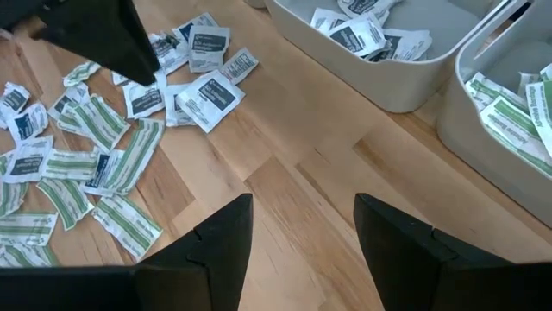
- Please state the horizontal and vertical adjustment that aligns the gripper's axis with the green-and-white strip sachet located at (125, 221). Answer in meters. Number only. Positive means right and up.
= -0.16, -0.10
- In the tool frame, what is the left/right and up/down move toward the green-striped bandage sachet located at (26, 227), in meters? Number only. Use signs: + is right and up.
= -0.28, -0.12
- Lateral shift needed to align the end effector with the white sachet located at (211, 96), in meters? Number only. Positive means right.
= -0.08
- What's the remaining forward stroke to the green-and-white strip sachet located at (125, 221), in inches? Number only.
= 5
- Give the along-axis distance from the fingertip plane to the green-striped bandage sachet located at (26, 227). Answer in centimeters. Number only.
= 15
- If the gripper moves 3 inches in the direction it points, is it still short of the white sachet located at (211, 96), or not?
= Yes
